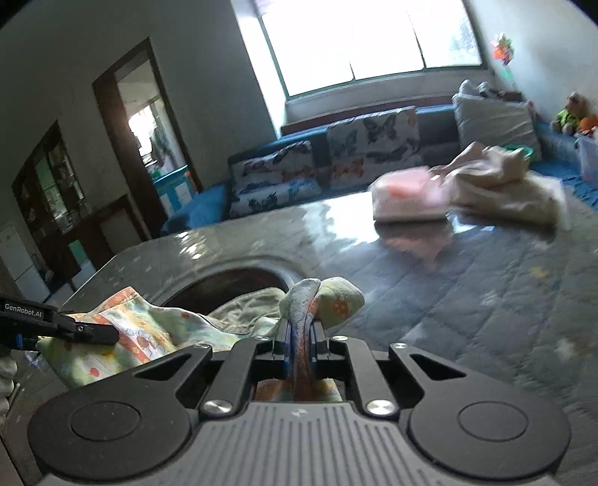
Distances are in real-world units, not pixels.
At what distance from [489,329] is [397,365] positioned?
177 mm

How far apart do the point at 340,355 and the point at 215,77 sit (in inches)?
89.45

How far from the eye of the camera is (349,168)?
5.496 feet

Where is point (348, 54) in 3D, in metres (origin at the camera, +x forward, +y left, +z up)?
(2.067, -0.468, 1.922)

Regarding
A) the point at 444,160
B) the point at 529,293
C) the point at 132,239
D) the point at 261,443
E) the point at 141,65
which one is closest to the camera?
the point at 261,443

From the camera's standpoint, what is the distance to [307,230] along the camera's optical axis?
47.1cm

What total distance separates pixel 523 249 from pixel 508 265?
0.042 metres

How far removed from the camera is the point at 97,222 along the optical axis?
2.384 m

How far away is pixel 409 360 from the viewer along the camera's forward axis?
7.5 centimetres

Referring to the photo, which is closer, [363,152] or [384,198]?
[384,198]

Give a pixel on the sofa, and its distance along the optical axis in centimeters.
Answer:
[336,157], 170.7 centimeters

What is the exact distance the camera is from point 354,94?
6.958 feet

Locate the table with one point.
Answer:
[467, 299]

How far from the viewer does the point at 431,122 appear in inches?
59.50

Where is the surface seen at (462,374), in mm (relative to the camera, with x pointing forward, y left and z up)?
(65, -47, -33)

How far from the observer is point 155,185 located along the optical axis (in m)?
2.653

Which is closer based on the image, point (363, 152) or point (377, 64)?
point (363, 152)

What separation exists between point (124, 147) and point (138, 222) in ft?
2.654

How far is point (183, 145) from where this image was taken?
2.072 m

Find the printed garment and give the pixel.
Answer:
[123, 336]
